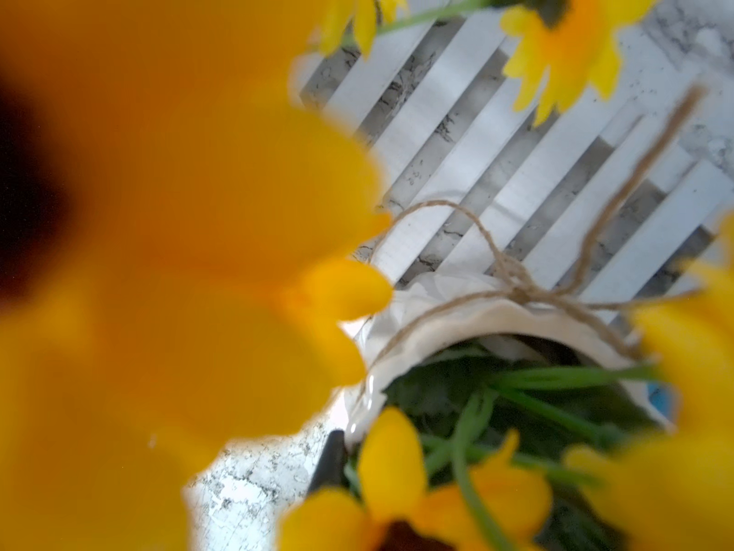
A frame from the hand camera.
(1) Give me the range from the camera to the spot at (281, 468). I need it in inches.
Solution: In camera coordinates, the spot at (281, 468) has a depth of 7.5 inches.
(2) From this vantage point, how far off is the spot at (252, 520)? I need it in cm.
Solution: The distance from the camera to the spot at (252, 520) is 19.4 centimetres.
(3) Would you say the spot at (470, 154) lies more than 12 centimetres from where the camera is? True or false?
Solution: true
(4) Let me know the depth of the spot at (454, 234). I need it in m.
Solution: The spot at (454, 234) lies at roughly 0.161 metres from the camera.
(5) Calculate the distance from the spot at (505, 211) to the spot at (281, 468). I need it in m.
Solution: The spot at (505, 211) and the spot at (281, 468) sit about 0.190 metres from each other.
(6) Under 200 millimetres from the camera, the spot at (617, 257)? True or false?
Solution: true
